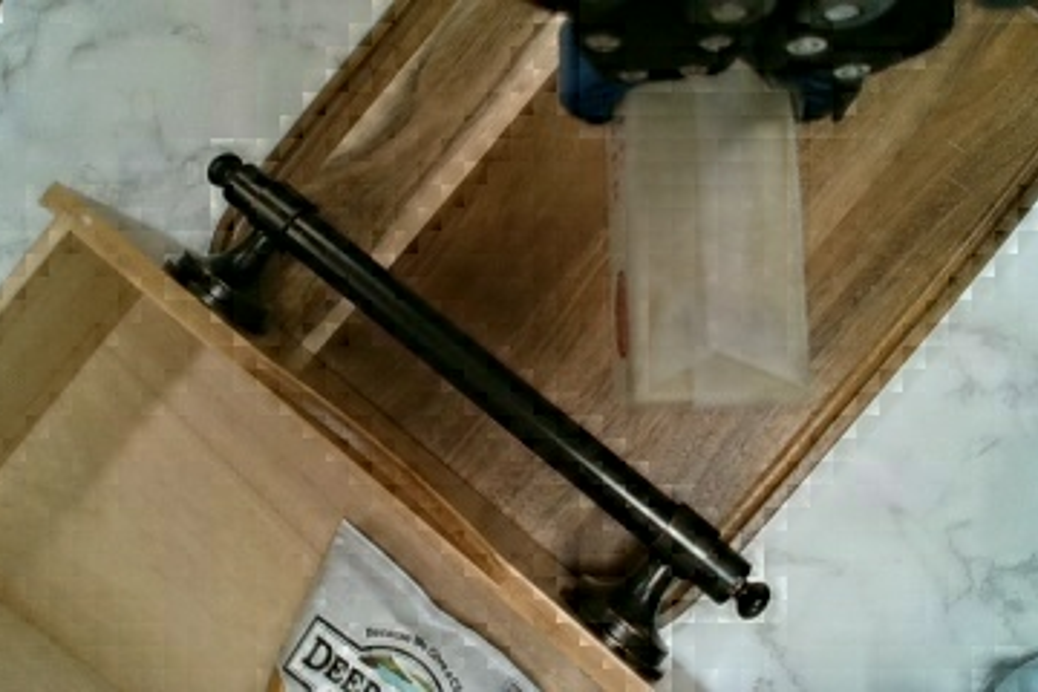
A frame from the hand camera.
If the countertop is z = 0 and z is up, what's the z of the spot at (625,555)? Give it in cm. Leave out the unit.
1.6
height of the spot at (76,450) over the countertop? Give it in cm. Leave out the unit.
2.2
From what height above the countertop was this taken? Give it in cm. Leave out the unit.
46.5
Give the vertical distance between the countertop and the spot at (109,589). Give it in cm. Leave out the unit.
2.3
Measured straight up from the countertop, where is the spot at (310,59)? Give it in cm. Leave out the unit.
0.0
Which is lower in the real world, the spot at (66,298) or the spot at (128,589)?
spot at (128,589)
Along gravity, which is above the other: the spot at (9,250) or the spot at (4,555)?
spot at (4,555)
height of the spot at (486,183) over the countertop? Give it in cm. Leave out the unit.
1.9
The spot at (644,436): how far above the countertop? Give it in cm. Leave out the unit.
2.2
